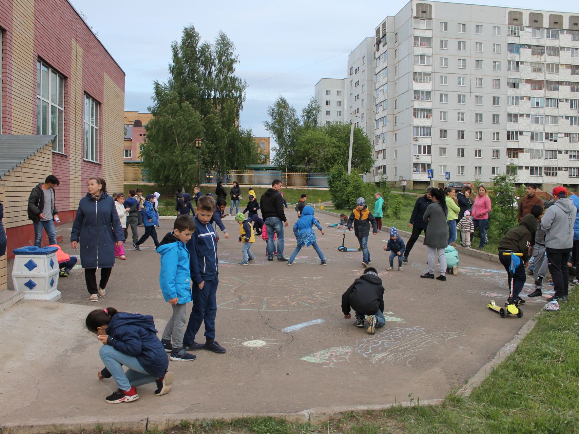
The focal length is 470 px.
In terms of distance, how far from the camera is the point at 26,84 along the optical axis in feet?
45.8

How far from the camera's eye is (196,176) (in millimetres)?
40587

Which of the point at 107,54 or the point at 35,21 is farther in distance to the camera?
the point at 107,54

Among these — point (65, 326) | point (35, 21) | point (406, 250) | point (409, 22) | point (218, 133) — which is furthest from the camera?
point (409, 22)

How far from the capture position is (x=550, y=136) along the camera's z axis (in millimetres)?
71085

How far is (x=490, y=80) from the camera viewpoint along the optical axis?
68941 millimetres

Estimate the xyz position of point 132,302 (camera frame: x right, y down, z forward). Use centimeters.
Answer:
(-249, 136, 749)

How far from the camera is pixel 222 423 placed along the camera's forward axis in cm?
364

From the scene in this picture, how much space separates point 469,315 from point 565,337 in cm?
167

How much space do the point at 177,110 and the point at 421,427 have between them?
41.0 m

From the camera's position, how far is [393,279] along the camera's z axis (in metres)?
9.83

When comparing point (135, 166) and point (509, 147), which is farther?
point (509, 147)

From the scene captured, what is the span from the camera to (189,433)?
353 cm

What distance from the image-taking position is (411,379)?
466 centimetres

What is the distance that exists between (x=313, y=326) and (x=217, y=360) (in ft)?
5.85

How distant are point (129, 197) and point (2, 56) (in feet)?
16.2

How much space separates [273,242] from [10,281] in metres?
6.12

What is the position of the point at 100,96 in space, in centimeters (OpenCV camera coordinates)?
(-887, -566, 2213)

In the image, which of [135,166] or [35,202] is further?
[135,166]

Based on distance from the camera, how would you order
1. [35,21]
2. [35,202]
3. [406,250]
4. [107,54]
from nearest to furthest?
[35,202] → [406,250] → [35,21] → [107,54]

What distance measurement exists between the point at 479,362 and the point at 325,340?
70.7 inches

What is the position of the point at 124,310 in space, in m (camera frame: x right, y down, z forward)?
(-2.44, 1.39, 6.96)

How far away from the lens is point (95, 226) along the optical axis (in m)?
7.30
